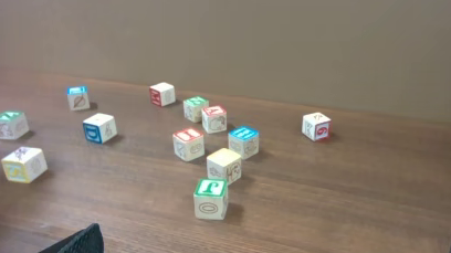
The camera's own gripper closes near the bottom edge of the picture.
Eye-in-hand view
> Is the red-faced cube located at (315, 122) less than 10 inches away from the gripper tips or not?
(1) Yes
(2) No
2
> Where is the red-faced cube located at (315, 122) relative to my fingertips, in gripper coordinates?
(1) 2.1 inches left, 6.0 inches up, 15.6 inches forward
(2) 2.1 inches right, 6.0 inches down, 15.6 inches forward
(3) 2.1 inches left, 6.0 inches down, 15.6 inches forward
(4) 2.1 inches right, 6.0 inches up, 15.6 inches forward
2
